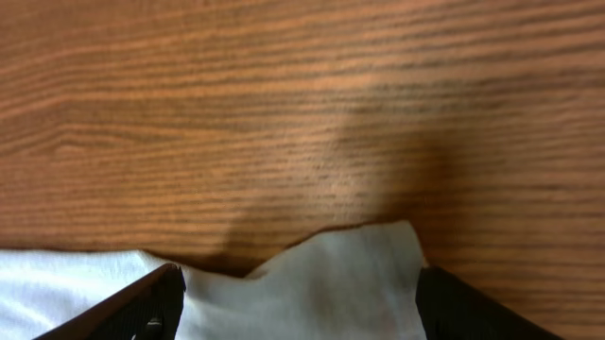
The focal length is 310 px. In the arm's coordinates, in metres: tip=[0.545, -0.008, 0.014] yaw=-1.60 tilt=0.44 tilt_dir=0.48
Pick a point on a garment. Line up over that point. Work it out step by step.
Garment: pixel (331, 292)
Spot straight below the gripper: (310, 261)
Gap right in the image ≈ 0.007 m
Gap up in the image ≈ -0.011 m
Image right, in the arm's axes = (cos(yaw), sin(yaw)) = (cos(-1.60), sin(-1.60)) = (-0.029, -1.000)
Image up, in the arm's axes = (-sin(yaw), cos(yaw)) = (1.000, -0.029)
Move = gap right * image right + gap up * image up = 0.007 * (-0.029, -1.000) + (-0.011) * (1.000, -0.029) = (-0.011, -0.007) m
Goal = tip + move = (0.545, -0.008) + (-0.011, -0.007) = (0.534, -0.015) m
Distance to move = sqrt((-0.011)^2 + (-0.007)^2) = 0.013 m
Lined up to begin with (within 0.02 m)? 0.013 < 0.02, so yes
